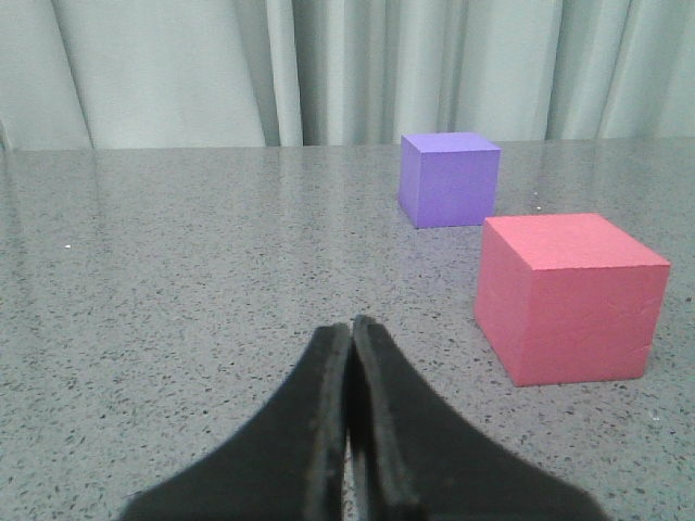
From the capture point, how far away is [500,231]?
9.94 inches

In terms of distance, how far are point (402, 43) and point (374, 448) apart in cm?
60.6

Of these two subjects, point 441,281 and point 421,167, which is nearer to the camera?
point 441,281

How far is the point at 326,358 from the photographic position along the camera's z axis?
0.329 ft

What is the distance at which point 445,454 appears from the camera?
69 mm

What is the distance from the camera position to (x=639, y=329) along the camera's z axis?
0.23m

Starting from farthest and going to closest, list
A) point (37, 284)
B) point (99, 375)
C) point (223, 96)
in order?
point (223, 96), point (37, 284), point (99, 375)

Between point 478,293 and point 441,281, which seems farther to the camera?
point 441,281

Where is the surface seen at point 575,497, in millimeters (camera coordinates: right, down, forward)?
(25, 29, 60)

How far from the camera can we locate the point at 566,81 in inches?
26.53

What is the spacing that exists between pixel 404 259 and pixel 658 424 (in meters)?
0.17

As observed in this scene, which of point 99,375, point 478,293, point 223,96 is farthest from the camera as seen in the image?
point 223,96

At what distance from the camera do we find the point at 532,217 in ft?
0.88

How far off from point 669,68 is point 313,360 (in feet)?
2.44

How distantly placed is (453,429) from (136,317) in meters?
0.25

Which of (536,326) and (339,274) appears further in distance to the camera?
(339,274)

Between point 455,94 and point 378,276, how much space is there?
41.5cm

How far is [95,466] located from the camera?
0.647ft

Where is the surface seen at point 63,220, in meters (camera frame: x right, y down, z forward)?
(-0.223, -0.012, 0.420)

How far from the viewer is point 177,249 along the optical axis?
37.1cm

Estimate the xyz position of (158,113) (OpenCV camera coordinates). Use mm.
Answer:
(-217, -140, 611)

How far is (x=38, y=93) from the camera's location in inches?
22.87

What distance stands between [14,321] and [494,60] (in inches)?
22.21
